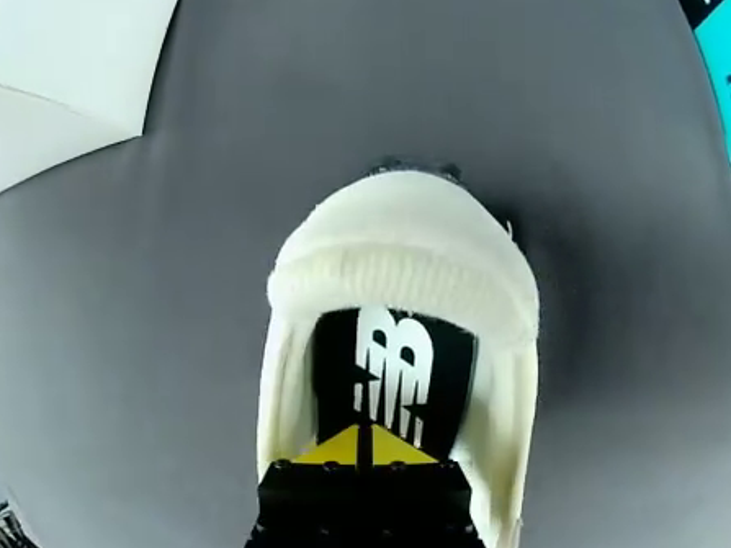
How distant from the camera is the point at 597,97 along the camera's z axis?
13.9cm

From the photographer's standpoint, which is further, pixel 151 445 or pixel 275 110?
pixel 151 445

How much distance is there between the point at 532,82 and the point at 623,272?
110 millimetres

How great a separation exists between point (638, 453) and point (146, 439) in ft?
1.10

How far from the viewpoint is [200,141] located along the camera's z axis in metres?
0.17

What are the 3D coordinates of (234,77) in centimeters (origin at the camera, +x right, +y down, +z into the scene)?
(-7.3, -11.2, 16.1)

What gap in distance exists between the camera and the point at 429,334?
12.0 cm

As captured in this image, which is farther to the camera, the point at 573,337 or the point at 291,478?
the point at 573,337

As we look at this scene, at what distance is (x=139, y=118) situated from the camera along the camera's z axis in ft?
0.53

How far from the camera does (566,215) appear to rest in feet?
0.48

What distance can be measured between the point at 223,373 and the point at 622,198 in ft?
0.77

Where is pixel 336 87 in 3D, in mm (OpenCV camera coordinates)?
(-15, -95, 155)

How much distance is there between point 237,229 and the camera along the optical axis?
0.541 feet

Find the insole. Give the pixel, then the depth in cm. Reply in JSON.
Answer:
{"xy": [390, 365], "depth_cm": 12.3}

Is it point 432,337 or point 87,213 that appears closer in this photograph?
point 432,337

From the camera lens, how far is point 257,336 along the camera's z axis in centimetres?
16.7

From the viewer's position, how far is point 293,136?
0.16 m

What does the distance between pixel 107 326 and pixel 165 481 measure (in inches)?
4.70
